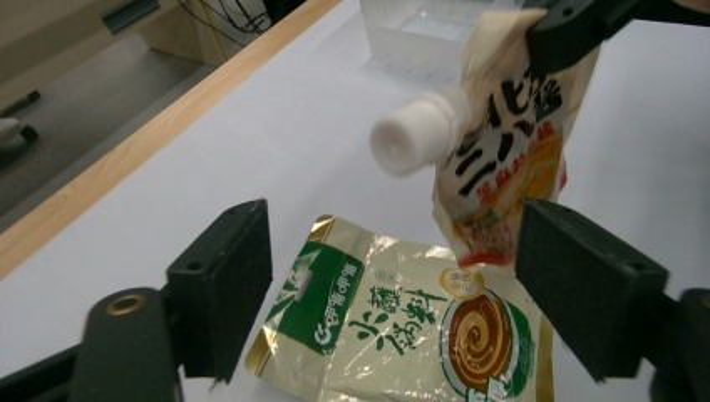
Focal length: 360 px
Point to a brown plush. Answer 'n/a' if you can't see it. n/a
Locate any pouch and estimate the distance from the camera (mm). Answer 'n/a' if you can't see it. (x=493, y=141), 153 mm
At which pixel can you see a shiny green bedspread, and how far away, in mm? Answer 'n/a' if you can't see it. n/a
